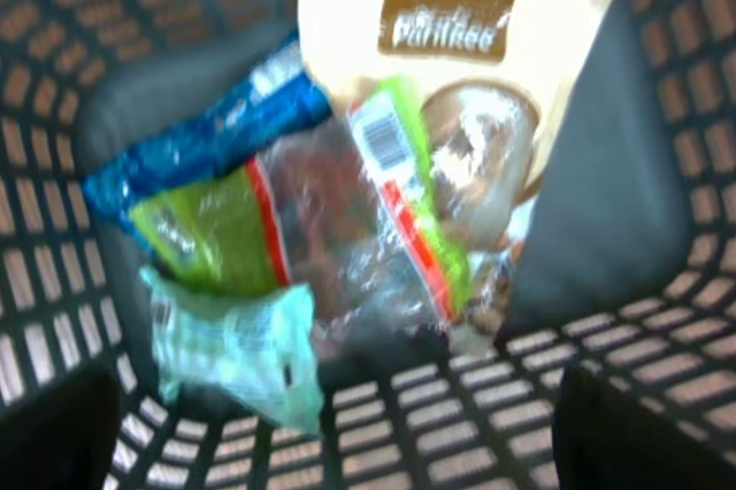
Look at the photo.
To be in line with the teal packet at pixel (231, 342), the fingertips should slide 5 centimeters left.
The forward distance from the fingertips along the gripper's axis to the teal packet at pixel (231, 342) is 13 centimeters.
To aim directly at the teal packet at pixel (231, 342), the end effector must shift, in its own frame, down.
